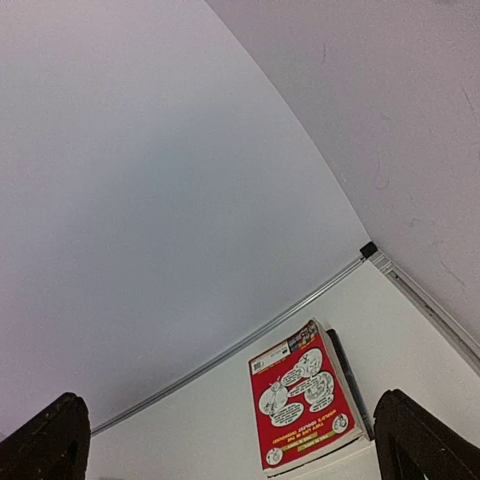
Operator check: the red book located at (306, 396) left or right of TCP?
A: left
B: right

B

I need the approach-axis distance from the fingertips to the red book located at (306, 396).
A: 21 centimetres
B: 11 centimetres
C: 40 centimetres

A

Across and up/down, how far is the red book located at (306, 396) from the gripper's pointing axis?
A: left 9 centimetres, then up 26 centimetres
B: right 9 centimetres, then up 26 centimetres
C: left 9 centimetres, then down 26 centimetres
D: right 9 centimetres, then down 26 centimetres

D

